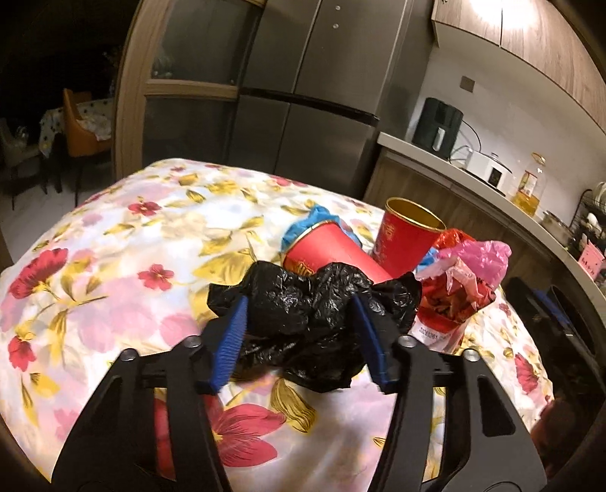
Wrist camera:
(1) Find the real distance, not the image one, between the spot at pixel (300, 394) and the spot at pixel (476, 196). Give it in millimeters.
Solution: It's about 905 mm.
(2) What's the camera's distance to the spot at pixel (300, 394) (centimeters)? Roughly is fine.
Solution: Roughly 11 cm from the viewpoint.
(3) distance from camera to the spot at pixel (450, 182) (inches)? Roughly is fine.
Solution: 28 in.
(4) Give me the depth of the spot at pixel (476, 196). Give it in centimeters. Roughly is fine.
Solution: I'd estimate 67 cm.
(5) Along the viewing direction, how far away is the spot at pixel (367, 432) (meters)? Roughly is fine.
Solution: Looks like 0.10 m.
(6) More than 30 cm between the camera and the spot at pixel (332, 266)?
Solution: Nope
